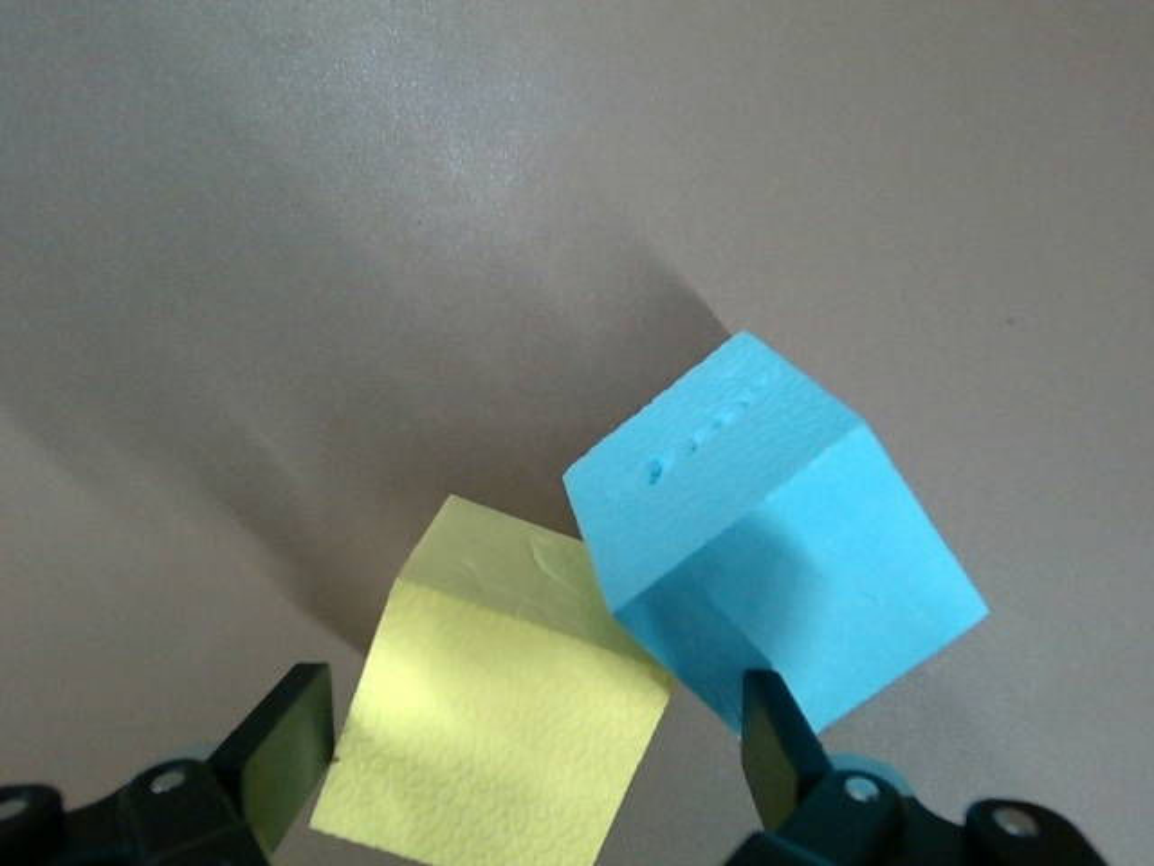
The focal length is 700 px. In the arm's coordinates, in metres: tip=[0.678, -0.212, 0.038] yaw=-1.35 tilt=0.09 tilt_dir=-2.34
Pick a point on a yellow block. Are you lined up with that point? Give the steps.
Yellow block: at (496, 731)
Going straight down, the gripper lands at: (538, 705)
Offset right in the picture: about -0.009 m
Offset up in the picture: about 0.007 m, after correcting for the viewing angle (in raw pixels, the point is below the landing spot)
Picture right, in the arm's axes = (cos(yaw), sin(yaw)) = (cos(-1.35), sin(-1.35)) = (0.219, -0.976)
Picture up, in the arm's axes = (-sin(yaw), cos(yaw)) = (0.976, 0.219)
Move = offset right * picture right + offset up * picture up = -0.009 * (0.219, -0.976) + 0.007 * (0.976, 0.219) = (0.005, 0.010) m
Goal = tip + move = (0.678, -0.212) + (0.005, 0.010) = (0.683, -0.202) m
Distance to move = sqrt(0.005^2 + 0.010^2) = 0.011 m
Lined up (within 0.02 m)? 0.011 < 0.02, so yes
